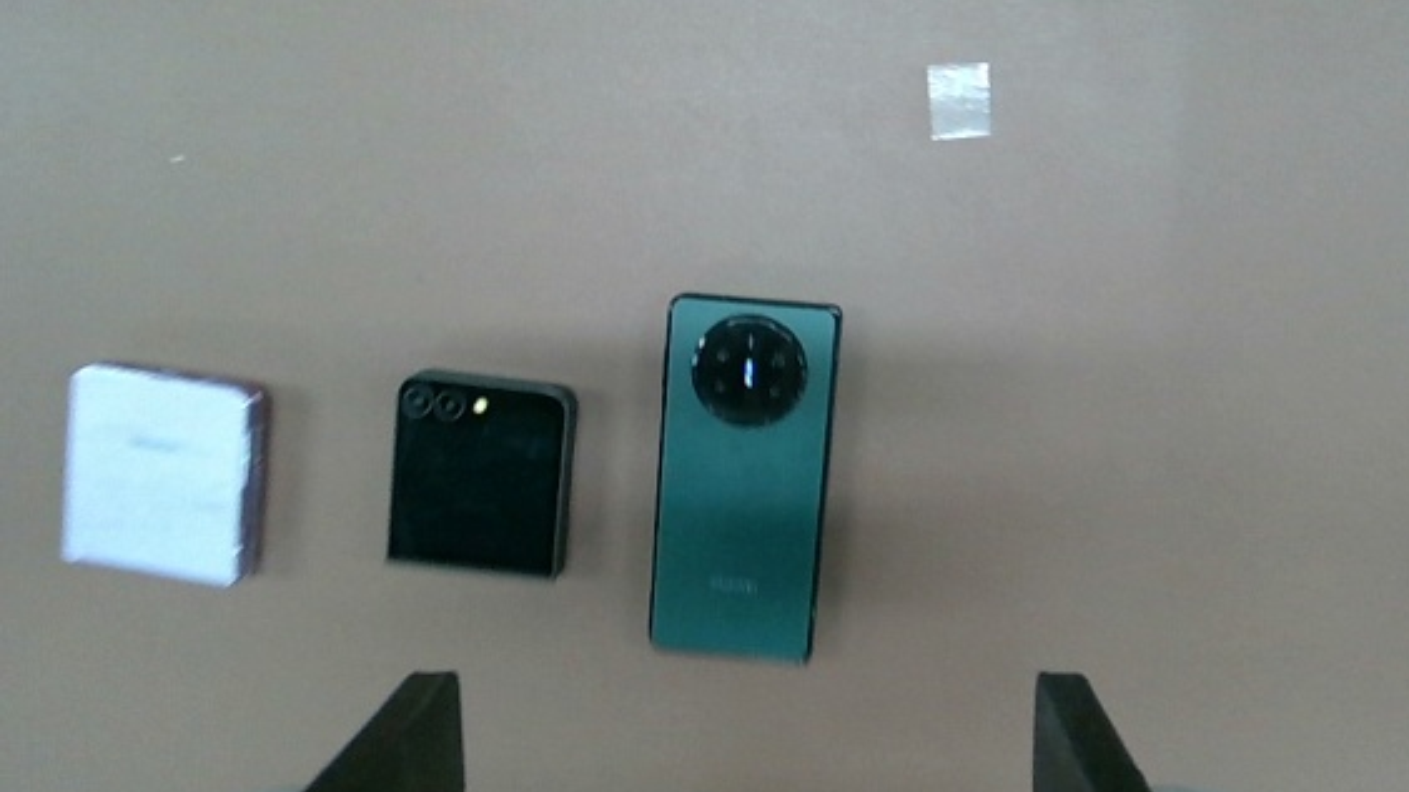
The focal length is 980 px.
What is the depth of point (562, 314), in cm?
41.4
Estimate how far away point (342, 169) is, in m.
0.405
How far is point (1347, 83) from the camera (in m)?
0.398
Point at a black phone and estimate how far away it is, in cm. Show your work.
Position in the image: (477, 472)
Opposite edges: (472, 571), (491, 379)
Size in pixels = sqrt((491 - 472)**2 + (571 - 379)**2) = 193 px
Physical size ~ 8.5 cm
Distance = focal length * physical size / size in pixels = 980 * 8.5 / 193 = 43.2 cm
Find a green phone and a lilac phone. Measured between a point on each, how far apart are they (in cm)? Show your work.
Green phone: pixel (745, 477), depth ~ 39.9 cm
Lilac phone: pixel (164, 472), depth ~ 40.7 cm
Difference in the image plane ~ 24.7 cm
Depth difference = 40.7 - 39.9 = 0.8 cm
Straight-line distance = sqrt(difference in the image plane**2 + depth difference**2) = sqrt(24.7**2 + 0.8**2) = 24.7 cm
